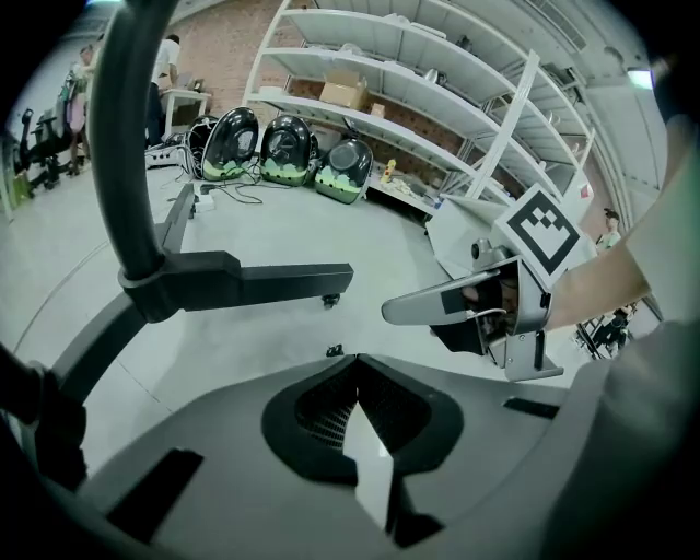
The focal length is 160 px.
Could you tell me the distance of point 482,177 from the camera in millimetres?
977

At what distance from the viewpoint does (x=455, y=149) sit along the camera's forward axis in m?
1.35

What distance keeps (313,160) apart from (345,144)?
0.26m

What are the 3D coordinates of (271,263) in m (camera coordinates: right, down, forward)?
(-0.203, -0.037, 0.390)

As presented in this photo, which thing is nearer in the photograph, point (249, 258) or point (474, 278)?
point (474, 278)

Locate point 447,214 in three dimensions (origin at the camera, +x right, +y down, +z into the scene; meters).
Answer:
(0.578, -0.386, 0.902)

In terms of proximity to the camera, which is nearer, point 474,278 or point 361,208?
point 474,278

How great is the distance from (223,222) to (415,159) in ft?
6.11

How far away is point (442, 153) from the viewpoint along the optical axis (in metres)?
0.95

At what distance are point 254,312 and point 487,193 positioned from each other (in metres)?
2.00

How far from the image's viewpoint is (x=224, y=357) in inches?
7.88

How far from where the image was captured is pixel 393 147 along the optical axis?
1.45m

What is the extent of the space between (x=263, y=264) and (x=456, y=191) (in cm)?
195.2

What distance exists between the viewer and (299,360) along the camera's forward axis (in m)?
0.24

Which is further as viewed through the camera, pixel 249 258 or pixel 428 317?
pixel 249 258

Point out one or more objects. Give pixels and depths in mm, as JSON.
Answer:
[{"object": "plug", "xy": [334, 351], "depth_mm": 269}]

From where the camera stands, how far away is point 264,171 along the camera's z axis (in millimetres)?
835

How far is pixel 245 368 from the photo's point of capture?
0.20 meters
